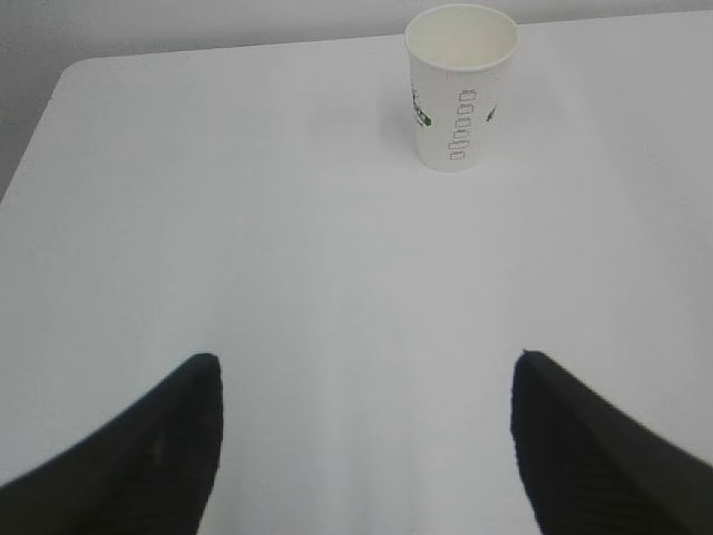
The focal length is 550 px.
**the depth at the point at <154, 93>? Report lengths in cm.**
It's about 58.4cm away.

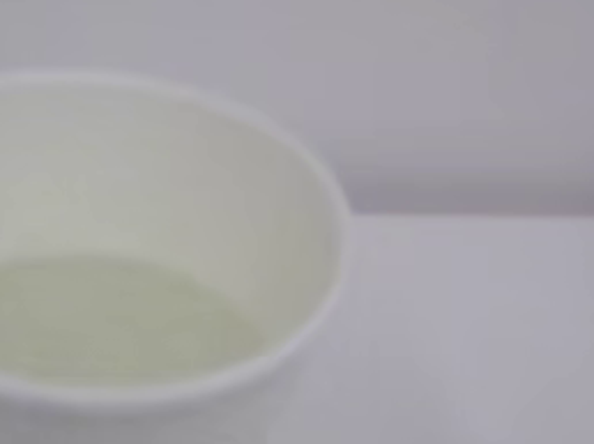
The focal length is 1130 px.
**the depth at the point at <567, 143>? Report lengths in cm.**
It's about 42.9cm away.

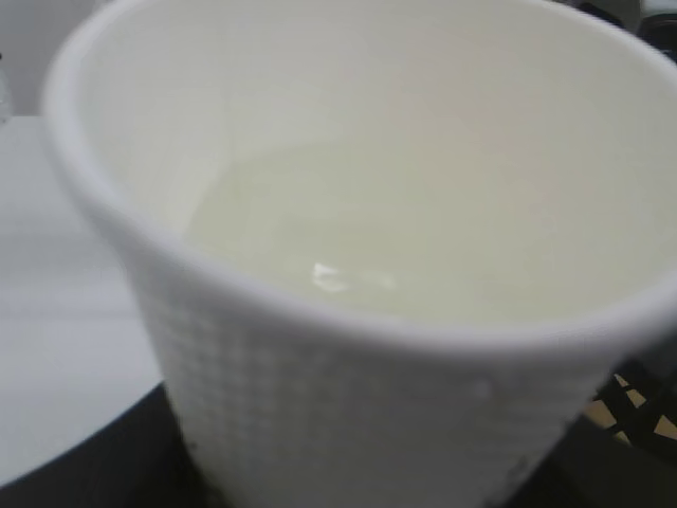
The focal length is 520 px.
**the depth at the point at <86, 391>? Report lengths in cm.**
It's about 32.1cm away.

